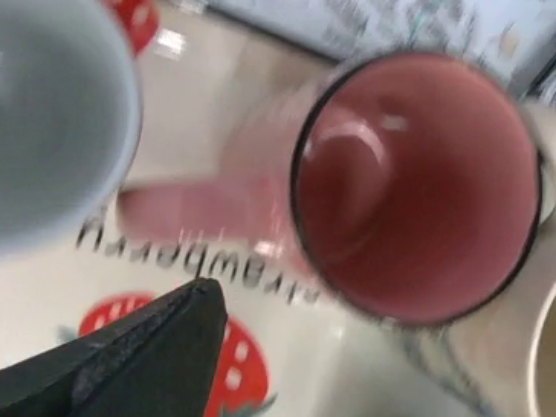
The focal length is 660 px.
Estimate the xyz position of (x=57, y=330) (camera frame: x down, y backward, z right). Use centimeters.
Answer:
(4.9, -28.6, -8.6)

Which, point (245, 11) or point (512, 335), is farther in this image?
point (245, 11)

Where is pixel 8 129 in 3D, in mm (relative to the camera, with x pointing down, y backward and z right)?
(-29, -268, -97)

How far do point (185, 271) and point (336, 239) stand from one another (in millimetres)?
68

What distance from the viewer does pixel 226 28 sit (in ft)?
0.96

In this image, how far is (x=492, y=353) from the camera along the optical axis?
20.8cm

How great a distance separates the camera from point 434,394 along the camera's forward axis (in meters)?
0.33

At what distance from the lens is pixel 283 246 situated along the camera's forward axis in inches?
7.58

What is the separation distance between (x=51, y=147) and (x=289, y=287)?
0.12m

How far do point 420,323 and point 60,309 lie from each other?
15.5 centimetres

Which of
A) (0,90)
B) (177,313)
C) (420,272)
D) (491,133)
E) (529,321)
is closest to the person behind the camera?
(177,313)

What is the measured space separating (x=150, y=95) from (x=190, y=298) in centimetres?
17.2

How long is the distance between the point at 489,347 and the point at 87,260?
0.544 feet

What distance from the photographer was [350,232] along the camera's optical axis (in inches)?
12.22

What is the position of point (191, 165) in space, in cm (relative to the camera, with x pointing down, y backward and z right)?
(-1.8, -29.6, -3.5)

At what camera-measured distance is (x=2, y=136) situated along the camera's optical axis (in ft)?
0.87

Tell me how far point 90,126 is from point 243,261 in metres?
0.12

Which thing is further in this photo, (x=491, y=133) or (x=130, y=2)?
(x=130, y=2)

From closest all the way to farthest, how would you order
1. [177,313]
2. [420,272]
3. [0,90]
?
1. [177,313]
2. [420,272]
3. [0,90]

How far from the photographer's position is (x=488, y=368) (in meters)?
0.21

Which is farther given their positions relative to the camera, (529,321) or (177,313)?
(529,321)

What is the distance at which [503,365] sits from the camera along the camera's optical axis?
0.20 m

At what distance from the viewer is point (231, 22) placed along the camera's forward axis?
0.29m
